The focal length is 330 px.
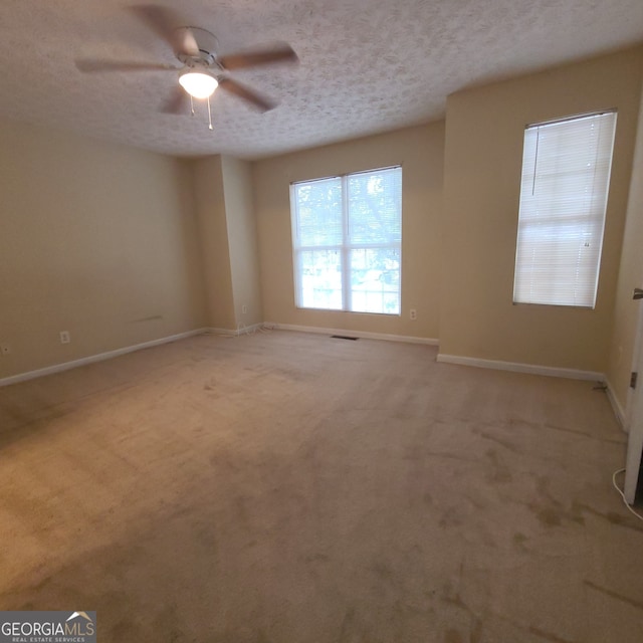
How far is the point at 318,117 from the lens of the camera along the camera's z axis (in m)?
3.53

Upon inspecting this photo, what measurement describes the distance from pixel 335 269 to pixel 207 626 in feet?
13.7

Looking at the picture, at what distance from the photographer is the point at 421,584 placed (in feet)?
4.09

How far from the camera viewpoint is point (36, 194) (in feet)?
11.4

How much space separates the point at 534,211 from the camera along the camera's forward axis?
9.85 ft

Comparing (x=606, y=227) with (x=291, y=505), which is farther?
(x=606, y=227)

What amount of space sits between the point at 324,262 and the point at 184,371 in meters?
2.45

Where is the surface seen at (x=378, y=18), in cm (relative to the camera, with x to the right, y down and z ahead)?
(35, -188, 206)

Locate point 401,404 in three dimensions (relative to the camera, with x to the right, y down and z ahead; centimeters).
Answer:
(65, 67, 269)

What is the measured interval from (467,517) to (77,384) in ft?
12.0

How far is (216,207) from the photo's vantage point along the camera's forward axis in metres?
4.92

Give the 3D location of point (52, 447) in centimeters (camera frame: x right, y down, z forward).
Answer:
(-182, 86, 225)

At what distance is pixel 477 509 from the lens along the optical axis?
159 centimetres

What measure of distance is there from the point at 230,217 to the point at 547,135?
3888 millimetres

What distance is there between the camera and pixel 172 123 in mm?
3484

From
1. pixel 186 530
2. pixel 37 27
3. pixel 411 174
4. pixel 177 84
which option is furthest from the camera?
pixel 411 174

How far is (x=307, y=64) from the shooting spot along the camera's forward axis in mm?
2533

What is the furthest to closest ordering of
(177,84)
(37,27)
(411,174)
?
(411,174) > (177,84) > (37,27)

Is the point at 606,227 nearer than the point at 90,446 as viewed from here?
No

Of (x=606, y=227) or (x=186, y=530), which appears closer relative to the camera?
(x=186, y=530)

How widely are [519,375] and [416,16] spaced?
2954 millimetres

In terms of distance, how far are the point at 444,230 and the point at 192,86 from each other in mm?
2516

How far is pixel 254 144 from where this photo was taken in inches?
170
